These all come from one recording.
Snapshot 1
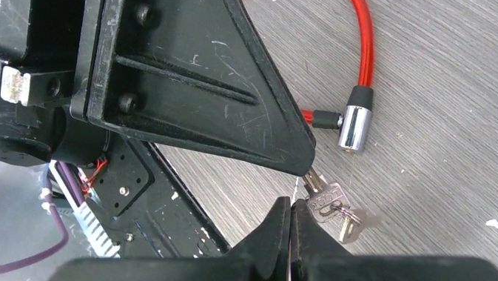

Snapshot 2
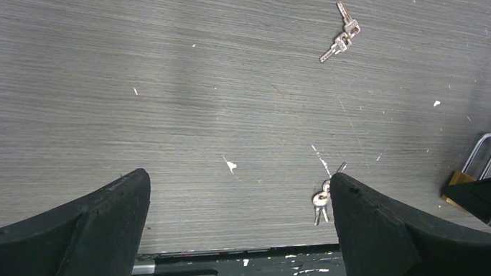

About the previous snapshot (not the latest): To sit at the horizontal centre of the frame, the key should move left.
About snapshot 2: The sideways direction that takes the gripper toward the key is right.
